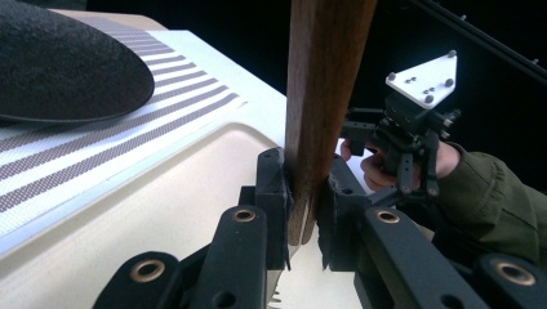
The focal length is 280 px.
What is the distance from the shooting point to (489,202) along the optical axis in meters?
0.321

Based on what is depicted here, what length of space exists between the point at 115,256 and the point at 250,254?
160mm

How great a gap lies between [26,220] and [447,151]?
374 mm

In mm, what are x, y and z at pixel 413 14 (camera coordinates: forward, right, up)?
(1029, 518, 520)

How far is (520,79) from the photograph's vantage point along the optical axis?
1009 millimetres

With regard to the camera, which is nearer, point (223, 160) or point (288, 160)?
point (288, 160)

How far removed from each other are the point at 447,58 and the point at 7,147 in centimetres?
38.7

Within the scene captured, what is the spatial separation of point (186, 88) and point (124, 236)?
0.832 feet

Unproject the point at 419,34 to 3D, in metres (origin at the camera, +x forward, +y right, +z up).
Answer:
(1.046, 0.551, 0.455)

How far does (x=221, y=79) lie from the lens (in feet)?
1.541

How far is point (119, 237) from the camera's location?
188 mm

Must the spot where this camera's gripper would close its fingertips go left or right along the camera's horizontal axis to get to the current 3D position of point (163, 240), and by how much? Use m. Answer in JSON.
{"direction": "left", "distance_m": 0.090}

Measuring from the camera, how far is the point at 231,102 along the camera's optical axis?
0.424m

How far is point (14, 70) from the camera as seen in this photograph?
0.248 metres

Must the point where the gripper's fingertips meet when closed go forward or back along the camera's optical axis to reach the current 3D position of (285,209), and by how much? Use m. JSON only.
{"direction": "back", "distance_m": 0.033}

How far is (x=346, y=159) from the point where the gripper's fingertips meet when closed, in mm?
245

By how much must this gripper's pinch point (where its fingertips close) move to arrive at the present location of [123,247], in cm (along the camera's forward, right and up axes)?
(7.1, -10.9, -5.4)

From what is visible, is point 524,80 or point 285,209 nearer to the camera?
point 285,209

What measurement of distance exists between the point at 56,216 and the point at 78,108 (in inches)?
4.14

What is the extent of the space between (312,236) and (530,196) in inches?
11.06

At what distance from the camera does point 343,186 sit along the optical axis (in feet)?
0.270

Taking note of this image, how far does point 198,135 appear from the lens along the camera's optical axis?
324mm

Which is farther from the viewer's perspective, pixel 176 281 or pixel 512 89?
pixel 512 89

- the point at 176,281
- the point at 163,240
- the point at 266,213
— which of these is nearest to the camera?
the point at 176,281

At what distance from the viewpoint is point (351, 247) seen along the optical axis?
0.265 ft

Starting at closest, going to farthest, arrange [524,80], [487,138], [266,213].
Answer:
[266,213] → [524,80] → [487,138]

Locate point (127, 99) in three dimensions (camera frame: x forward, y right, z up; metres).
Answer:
(0.280, -0.147, 0.055)
